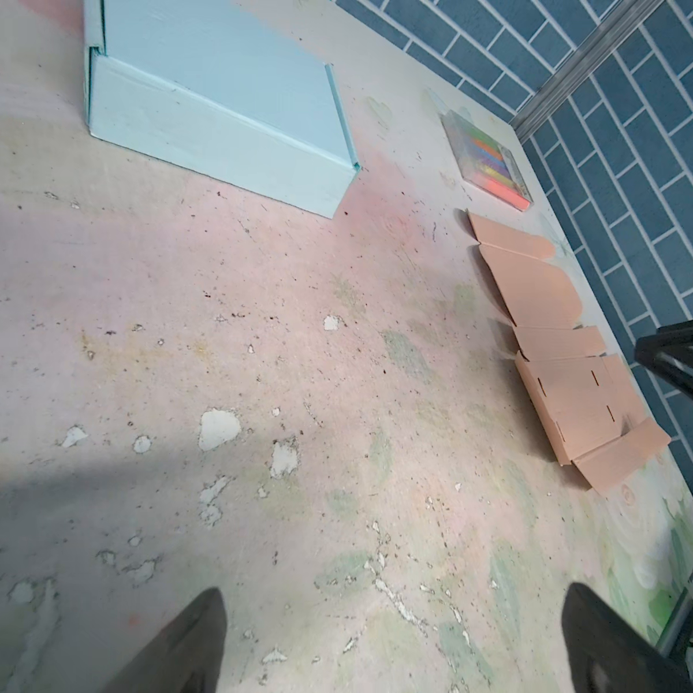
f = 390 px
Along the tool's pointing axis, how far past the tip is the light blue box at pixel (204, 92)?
194mm
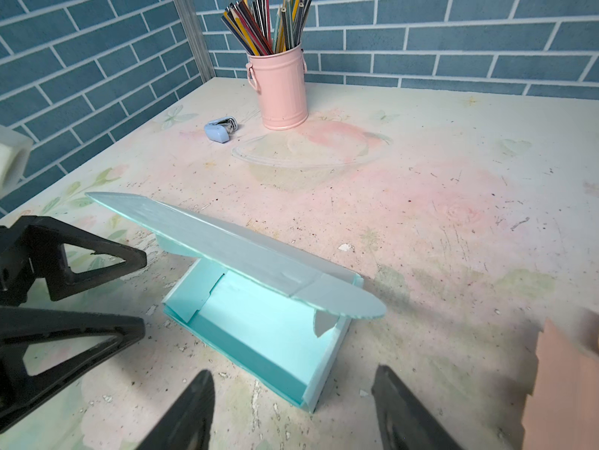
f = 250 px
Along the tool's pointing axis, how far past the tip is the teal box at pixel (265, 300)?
145mm
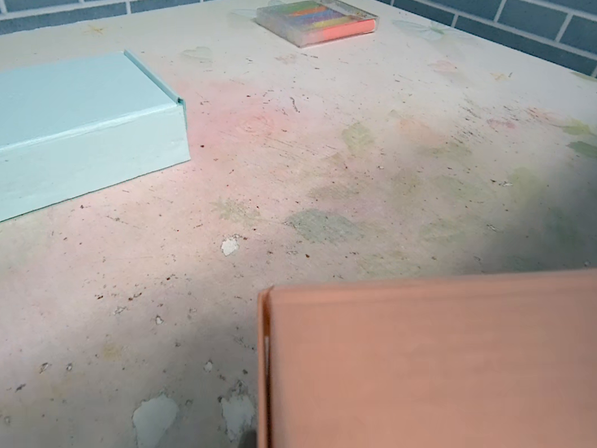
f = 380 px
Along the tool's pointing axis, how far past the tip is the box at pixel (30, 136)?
166mm
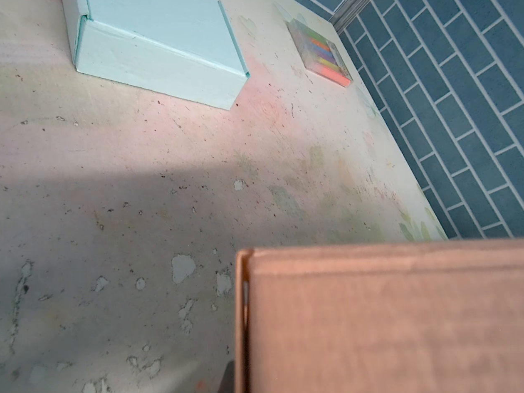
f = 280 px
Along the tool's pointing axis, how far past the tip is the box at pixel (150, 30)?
197mm
